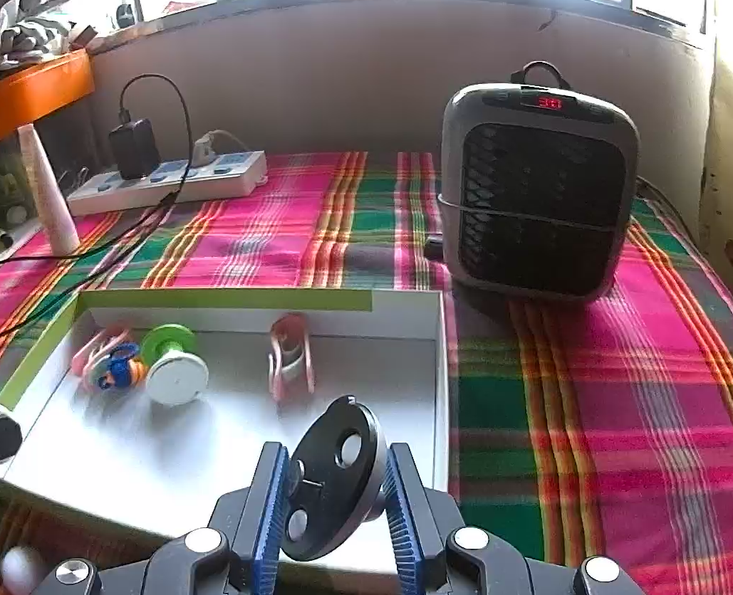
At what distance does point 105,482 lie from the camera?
179 millimetres

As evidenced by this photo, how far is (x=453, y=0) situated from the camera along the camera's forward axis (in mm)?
458

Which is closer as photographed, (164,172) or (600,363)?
(600,363)

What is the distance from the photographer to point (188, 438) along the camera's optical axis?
0.663 ft

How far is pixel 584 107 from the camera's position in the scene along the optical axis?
20.4cm

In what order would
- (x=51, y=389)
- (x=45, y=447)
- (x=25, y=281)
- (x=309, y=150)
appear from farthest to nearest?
1. (x=309, y=150)
2. (x=25, y=281)
3. (x=51, y=389)
4. (x=45, y=447)

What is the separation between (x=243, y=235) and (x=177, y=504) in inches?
9.77

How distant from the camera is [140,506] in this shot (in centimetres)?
17.0

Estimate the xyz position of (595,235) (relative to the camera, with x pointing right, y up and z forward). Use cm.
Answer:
(13.2, 3.9, 22.9)

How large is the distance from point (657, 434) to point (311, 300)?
207 mm

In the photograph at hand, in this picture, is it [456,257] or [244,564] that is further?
[456,257]

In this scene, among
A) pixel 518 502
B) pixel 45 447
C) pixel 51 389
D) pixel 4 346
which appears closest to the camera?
pixel 518 502

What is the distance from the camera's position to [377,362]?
23.8 cm

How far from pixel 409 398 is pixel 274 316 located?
0.300 ft

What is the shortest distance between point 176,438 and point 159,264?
18.5cm

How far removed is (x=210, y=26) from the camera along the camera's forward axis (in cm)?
50.5

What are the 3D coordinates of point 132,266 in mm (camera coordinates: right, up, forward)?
(-201, 31, 343)

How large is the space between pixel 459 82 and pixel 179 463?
20.91 inches

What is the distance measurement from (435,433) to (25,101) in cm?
60.9

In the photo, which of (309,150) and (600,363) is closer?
(600,363)

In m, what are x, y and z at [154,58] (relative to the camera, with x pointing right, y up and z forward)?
(-0.302, 0.368, 0.530)

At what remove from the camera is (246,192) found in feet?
1.42

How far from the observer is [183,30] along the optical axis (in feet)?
1.67
